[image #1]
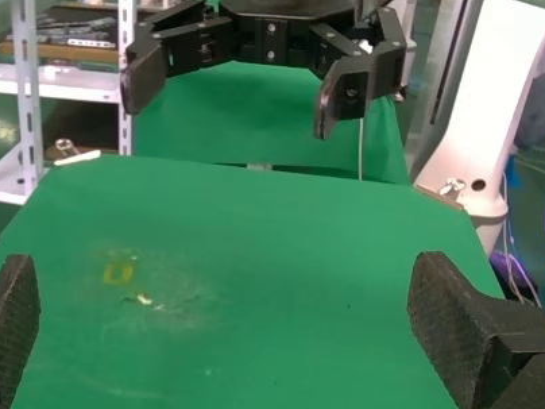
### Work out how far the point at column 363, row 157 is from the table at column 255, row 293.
75.3 cm.

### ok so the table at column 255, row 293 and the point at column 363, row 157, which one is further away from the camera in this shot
The point at column 363, row 157.

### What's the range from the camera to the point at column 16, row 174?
153.2 cm.

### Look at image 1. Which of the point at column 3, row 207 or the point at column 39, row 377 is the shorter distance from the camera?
The point at column 39, row 377.

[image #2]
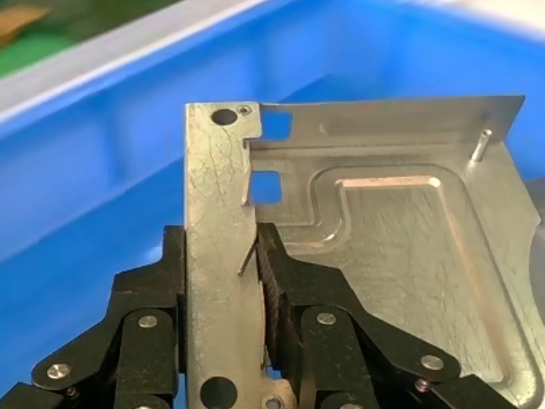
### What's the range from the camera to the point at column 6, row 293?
30.2 cm.

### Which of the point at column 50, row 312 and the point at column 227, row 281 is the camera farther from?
The point at column 50, row 312.

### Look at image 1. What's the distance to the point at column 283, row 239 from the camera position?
72.2 cm.

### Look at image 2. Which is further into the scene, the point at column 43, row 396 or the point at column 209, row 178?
The point at column 209, row 178.

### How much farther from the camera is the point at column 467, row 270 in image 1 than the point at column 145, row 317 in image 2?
59.6 cm.

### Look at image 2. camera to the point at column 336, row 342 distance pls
11.5 cm.

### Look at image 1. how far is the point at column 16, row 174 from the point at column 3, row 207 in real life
52.3 cm.

